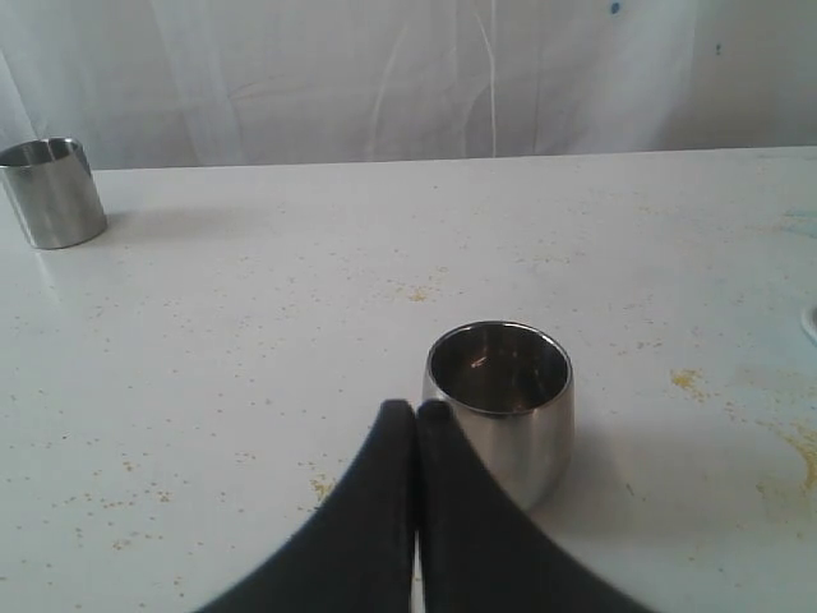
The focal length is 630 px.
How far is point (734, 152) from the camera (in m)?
0.700
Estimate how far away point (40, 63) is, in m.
0.746
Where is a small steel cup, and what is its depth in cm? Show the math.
Pixel: (501, 397)
Endpoints: (454, 329), (569, 460)
Size in the image = √((569 - 454)² + (460 - 329)²) = 174 px
Real size ≈ 8.4 cm
Depth = focal length × real size / size in the image = 630 × 8.4 / 174 = 30.4 cm
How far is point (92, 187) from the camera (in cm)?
57.5
